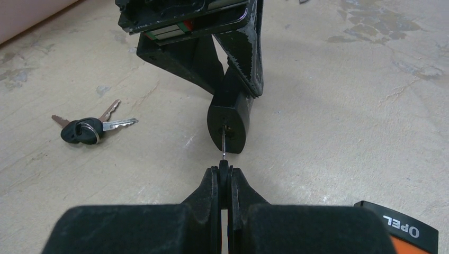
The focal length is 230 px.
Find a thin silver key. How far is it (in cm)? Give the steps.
Pixel: (109, 125)
Edges: (103, 126), (137, 122)
Size in the image = √((137 - 103)² + (126 - 122)²) = 34 px
Physical size ≈ 3.1 cm
Distance from the camera = focal length · physical size / size in the image = 230 · 3.1 / 34 = 21.0 cm
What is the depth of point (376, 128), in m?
0.204
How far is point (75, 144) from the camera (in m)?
0.213
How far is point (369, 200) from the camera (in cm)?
17.2
